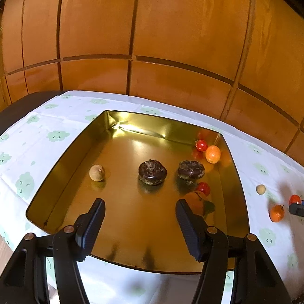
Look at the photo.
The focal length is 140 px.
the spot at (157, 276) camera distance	5.0 inches
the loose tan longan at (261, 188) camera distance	10.1 inches
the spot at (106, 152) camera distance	10.8 inches
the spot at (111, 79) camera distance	20.5 inches
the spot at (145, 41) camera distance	15.6 inches
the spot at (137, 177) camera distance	9.6 inches
